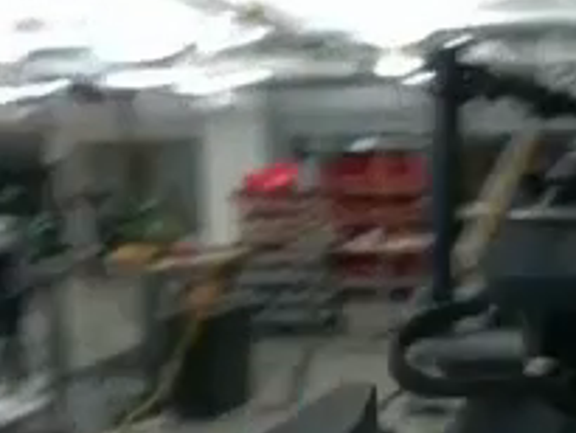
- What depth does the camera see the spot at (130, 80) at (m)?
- The spot at (130, 80) has a depth from the camera of 4.900 m.
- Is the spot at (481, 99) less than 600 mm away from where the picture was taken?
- No.
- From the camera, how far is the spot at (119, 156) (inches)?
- In this image, the depth of the spot at (119, 156) is roughly 192.9 in.
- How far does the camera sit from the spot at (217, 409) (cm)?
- From the viewpoint of this photo, the spot at (217, 409) is 414.6 cm away.
